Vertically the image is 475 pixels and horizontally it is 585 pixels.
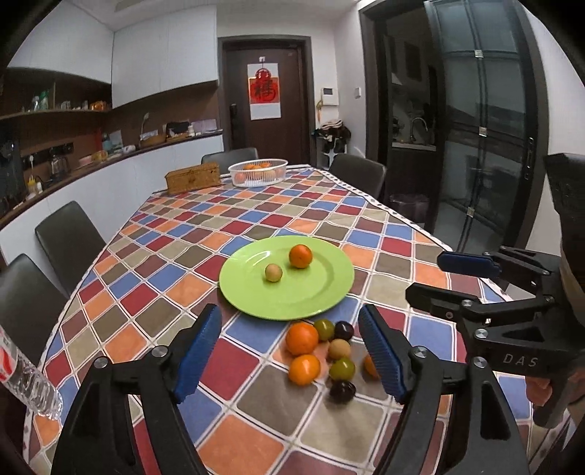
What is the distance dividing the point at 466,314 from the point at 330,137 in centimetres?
219.4

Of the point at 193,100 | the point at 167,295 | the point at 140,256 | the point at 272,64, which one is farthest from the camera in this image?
the point at 272,64

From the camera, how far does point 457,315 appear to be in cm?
9.7

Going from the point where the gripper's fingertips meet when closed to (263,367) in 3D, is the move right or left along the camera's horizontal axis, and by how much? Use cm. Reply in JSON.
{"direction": "left", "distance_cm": 3.0}

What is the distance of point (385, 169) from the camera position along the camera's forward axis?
2.216 ft

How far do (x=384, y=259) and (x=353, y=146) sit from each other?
1.984 meters

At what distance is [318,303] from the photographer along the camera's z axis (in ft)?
0.982

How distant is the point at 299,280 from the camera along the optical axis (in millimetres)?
364

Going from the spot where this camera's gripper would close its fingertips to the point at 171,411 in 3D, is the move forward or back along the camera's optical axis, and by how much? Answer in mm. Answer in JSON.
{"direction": "back", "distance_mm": 82}

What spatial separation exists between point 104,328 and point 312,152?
2.414 m

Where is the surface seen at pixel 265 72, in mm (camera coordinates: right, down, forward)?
(-263, -1886, 1865)

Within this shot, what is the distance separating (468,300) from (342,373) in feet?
0.504

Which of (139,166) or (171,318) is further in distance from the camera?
(139,166)

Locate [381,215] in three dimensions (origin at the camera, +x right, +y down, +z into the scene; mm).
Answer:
(254, -93, 585)

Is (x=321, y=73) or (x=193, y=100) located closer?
(x=193, y=100)

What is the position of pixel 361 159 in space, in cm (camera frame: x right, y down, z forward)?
(27.7, -34.8, 80.0)

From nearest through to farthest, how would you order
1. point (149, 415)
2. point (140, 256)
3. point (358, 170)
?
1. point (149, 415)
2. point (140, 256)
3. point (358, 170)

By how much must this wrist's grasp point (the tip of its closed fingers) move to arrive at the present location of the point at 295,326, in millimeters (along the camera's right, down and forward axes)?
(6, 55, 117)

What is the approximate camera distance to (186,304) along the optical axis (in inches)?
12.87

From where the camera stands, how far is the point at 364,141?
1818 millimetres

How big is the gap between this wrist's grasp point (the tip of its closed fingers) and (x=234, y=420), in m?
0.159

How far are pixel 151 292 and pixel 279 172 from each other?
715 millimetres

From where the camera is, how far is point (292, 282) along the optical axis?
1.178 feet

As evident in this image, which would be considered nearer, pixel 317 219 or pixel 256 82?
pixel 317 219

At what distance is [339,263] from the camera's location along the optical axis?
0.376 m

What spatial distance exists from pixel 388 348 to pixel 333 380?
0.547ft

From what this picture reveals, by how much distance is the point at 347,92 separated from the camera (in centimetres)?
182.1
